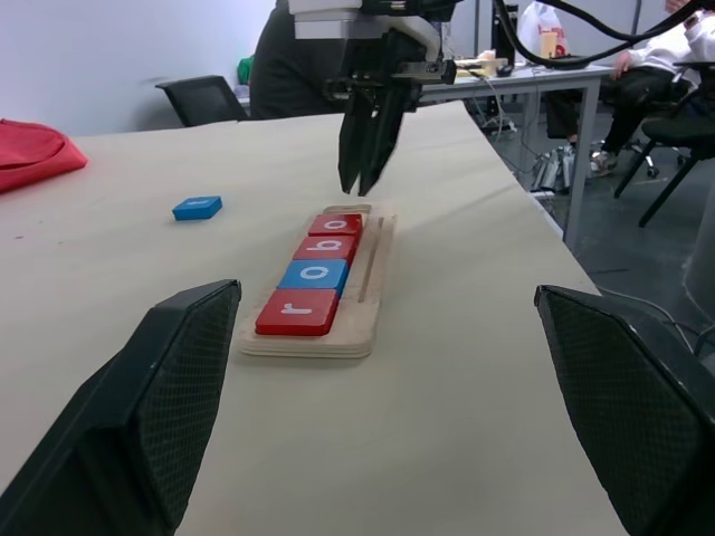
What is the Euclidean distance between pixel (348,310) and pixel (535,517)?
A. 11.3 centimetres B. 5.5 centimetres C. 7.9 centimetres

A

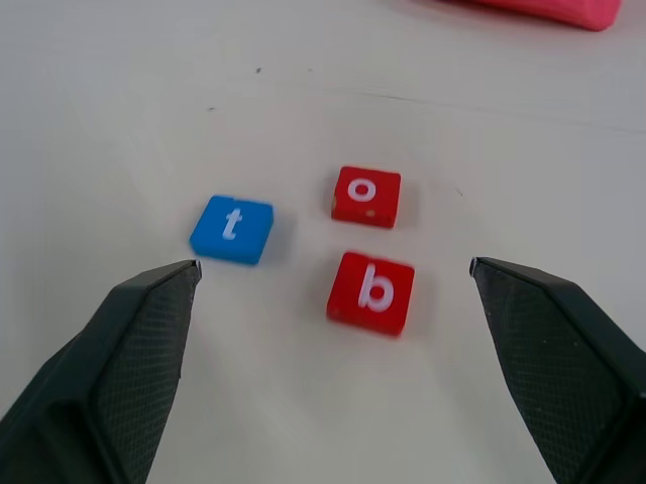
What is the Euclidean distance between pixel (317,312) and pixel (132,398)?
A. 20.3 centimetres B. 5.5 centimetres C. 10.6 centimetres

C

